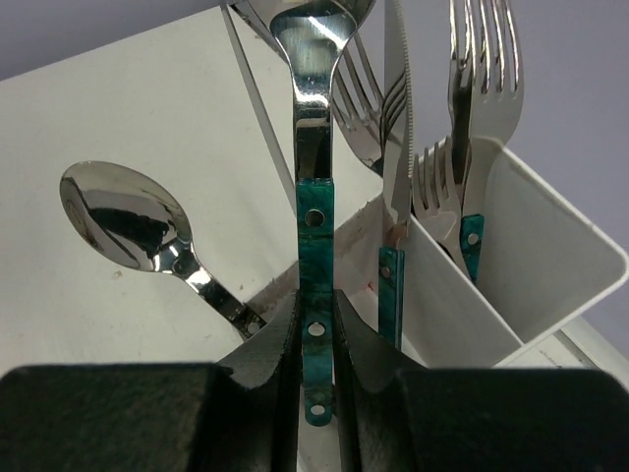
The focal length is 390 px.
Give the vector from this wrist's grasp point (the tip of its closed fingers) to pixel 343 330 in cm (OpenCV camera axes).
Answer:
(0.7, 0.5, -5.0)

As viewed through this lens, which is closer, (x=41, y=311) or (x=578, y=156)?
(x=578, y=156)

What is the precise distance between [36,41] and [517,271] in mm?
563

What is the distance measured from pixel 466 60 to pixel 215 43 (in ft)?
1.241

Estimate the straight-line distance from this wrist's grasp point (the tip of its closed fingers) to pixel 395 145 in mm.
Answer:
76

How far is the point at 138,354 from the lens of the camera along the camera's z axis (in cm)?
26.6

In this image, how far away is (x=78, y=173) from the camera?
0.525 ft

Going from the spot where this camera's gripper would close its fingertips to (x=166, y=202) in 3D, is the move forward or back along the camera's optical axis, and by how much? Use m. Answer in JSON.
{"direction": "forward", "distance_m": 0.026}

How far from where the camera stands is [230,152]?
1.186 feet

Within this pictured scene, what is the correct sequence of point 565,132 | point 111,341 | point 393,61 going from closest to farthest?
point 393,61 < point 565,132 < point 111,341

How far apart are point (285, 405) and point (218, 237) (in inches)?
9.92

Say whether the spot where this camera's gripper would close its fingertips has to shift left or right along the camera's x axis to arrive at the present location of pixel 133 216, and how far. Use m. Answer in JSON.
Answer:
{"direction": "left", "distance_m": 0.082}

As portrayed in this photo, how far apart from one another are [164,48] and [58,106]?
13.4 cm

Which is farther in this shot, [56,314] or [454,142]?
[56,314]

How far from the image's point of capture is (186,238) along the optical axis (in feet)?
0.609

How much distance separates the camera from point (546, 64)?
24.7 centimetres

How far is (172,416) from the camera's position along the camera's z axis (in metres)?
0.032

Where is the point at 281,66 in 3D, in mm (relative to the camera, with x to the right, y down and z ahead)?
(-45, -195, 427)

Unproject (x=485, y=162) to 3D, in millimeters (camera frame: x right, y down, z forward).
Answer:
(77, -37, 181)

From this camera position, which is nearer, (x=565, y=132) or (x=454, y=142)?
(x=454, y=142)

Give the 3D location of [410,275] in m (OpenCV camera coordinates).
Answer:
(0.045, 0.017, 0.198)

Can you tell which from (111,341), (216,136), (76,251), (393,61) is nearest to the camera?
(393,61)

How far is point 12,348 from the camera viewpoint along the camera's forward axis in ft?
0.882

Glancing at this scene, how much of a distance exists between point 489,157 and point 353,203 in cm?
15.9

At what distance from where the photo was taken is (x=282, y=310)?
0.388ft

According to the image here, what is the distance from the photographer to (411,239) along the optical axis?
0.613ft

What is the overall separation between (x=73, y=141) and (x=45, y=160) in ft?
0.102
